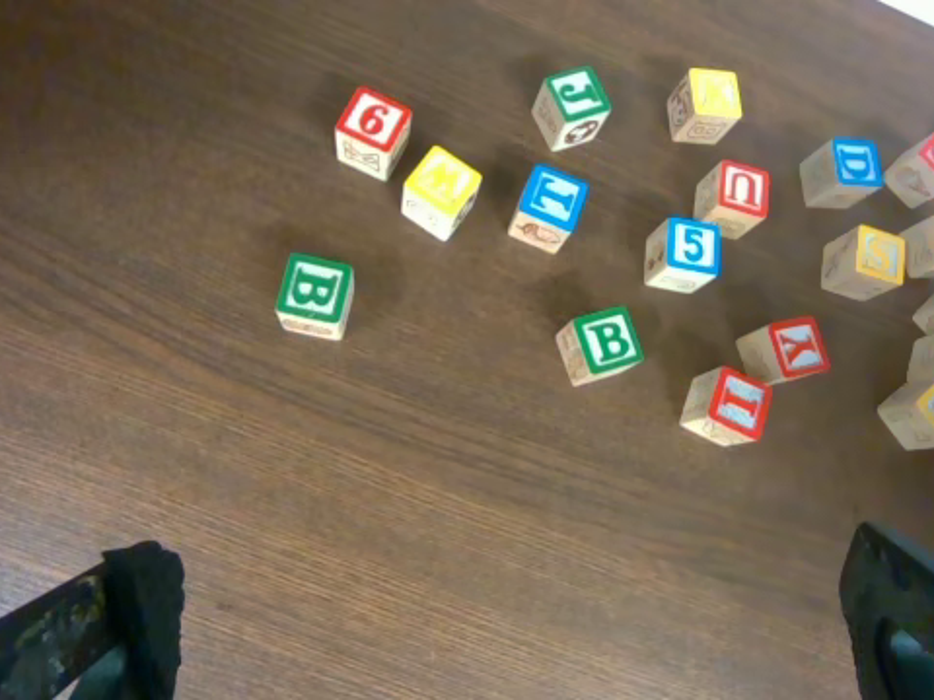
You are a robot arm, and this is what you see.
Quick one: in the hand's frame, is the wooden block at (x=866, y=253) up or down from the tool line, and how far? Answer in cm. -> Down: 3.5 cm.
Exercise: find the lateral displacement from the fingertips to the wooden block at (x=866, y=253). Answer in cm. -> Right: 21.4 cm.
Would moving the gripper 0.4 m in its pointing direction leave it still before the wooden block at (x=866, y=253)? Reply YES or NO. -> NO.
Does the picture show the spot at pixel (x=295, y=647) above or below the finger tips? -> Below.
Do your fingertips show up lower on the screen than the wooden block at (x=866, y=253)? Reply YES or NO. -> YES.
